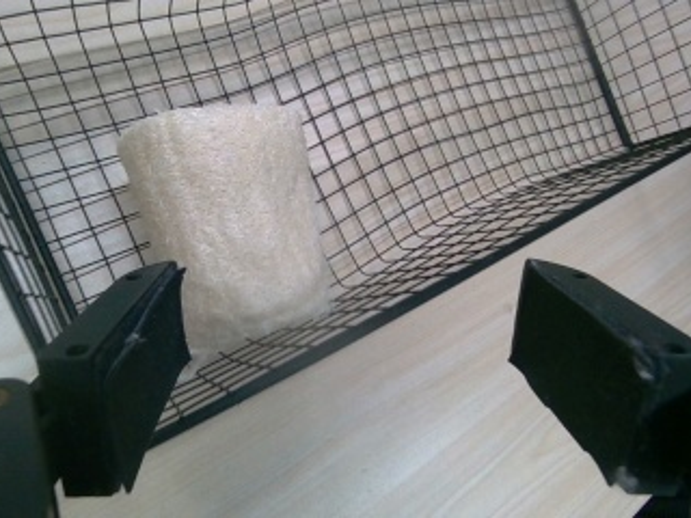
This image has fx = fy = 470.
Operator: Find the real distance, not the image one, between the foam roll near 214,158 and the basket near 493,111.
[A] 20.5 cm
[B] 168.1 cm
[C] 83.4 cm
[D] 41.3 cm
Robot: A
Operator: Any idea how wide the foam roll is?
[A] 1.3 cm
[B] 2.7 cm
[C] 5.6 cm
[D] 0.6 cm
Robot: C
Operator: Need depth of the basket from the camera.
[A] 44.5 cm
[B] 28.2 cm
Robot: B
